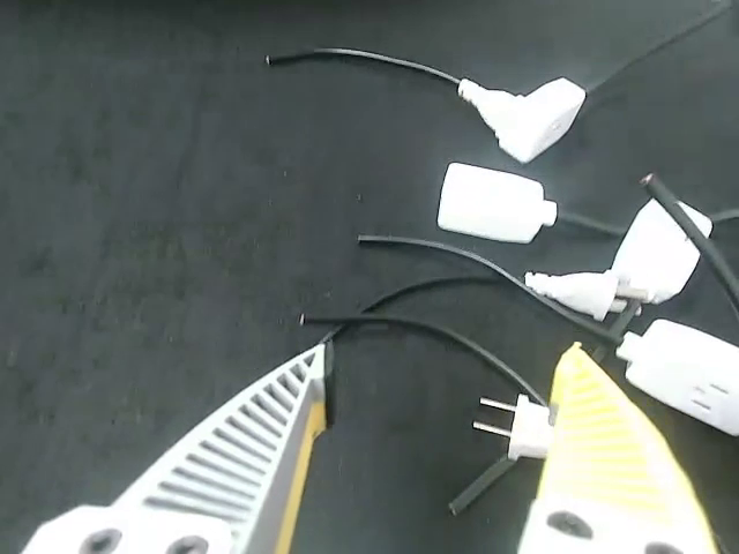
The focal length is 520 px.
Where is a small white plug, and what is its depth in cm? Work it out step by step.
Pixel: (529, 121)
Endpoints: (521, 96), (522, 163)
Size in the image = √((522 − 521)² + (163 − 96)²) = 67 px
True size ≈ 3.5 cm
Distance = focal length × true size / size in the image = 520 × 3.5 / 67 = 27.2 cm
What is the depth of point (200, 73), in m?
0.307
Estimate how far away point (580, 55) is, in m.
0.349
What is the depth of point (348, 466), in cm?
20.5
